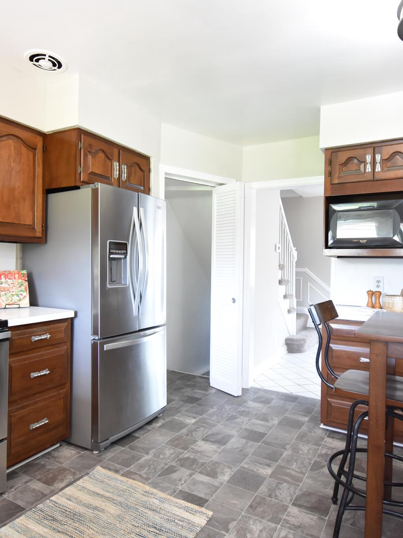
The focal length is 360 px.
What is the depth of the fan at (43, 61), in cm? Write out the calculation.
Endpoints: (26, 55), (65, 67)
Real size ≈ 24.6 cm
Size in the image = √((65 - 26)² + (67 - 55)²) = 41 px
Distance = focal length × real size / size in the image = 360 × 24.6 / 41 = 216.0 cm
